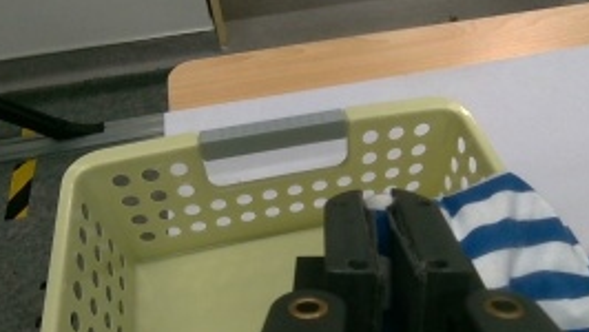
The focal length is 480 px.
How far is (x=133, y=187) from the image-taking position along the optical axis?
0.26m

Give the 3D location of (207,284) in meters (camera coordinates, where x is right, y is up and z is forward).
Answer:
(-0.052, -0.071, 0.287)

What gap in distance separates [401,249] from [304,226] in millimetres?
221

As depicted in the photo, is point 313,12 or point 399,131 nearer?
point 399,131

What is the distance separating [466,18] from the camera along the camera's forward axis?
1.56 m

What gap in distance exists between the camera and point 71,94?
4.635 feet

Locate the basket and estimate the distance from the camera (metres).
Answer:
(191,204), 0.280 metres

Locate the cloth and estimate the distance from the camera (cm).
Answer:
[545, 260], 13.8 cm

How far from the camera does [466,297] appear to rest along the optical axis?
72mm

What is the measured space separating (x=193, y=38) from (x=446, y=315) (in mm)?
1490

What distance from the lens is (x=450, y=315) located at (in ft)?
0.25

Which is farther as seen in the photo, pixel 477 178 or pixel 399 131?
pixel 399 131

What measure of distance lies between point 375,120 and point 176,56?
4.223ft

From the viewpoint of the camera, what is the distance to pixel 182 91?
44.8 centimetres

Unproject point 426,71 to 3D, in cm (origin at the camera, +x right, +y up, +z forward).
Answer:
(11.5, 8.1, 41.6)

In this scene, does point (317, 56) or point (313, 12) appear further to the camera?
point (313, 12)

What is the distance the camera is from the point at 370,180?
29.3 cm

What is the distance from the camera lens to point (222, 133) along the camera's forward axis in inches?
10.17

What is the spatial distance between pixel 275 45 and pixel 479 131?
132.2 centimetres
